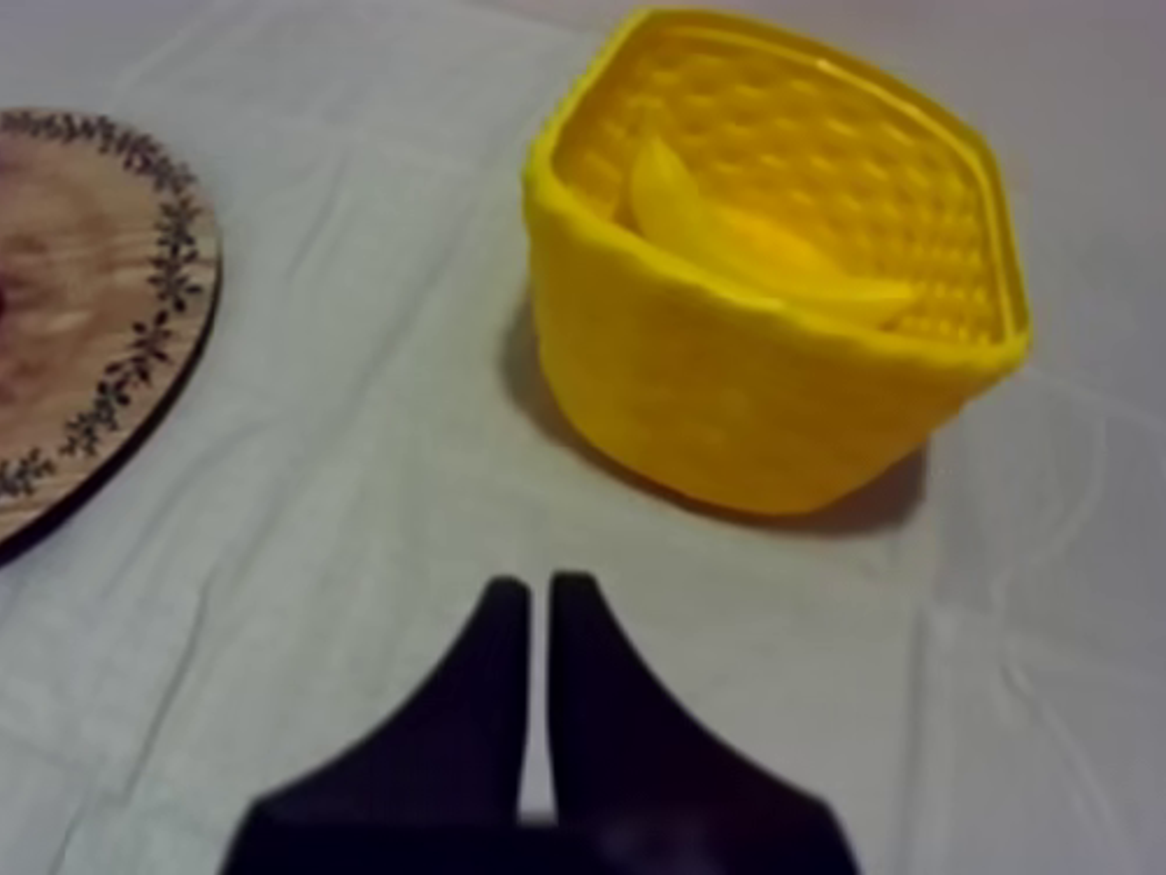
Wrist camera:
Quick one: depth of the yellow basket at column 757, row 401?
approximately 27.9 centimetres

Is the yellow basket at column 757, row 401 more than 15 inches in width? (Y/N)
N

